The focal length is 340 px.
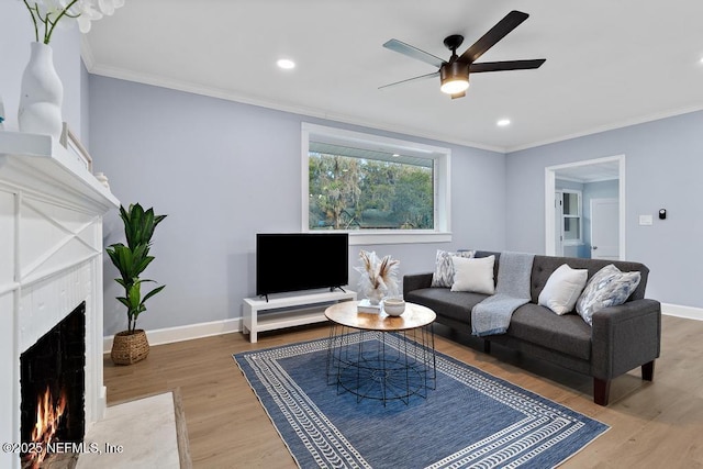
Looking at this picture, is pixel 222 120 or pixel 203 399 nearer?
pixel 203 399

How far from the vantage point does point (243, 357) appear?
2.96 metres

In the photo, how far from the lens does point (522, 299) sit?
3131 millimetres

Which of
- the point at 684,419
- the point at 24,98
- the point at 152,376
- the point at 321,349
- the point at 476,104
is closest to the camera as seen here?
the point at 24,98

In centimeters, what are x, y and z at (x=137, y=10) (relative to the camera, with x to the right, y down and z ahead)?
(-142, -149, 226)

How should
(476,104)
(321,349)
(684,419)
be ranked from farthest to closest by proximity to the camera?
1. (476,104)
2. (321,349)
3. (684,419)

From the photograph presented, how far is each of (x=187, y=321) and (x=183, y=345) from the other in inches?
10.1

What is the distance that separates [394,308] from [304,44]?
2.16 meters

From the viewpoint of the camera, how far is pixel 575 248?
8102 mm

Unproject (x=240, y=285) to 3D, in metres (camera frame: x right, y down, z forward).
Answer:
(-1.21, 0.55, 3.67)

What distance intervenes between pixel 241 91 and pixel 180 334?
2567mm

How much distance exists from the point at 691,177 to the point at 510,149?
8.24 feet

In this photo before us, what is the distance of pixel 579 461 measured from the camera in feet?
5.42

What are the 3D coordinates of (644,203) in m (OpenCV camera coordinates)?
(3.88, -0.41, 4.49)

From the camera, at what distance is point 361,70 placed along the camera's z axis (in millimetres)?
3139

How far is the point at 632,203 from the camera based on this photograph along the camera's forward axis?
460cm

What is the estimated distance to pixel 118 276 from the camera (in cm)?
315

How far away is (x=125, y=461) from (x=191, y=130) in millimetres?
2856

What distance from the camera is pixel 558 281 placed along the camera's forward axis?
279cm

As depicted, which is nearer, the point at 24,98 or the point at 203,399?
the point at 24,98

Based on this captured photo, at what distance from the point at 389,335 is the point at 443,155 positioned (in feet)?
10.5

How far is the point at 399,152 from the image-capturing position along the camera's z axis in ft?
16.7

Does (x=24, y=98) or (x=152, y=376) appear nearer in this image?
(x=24, y=98)
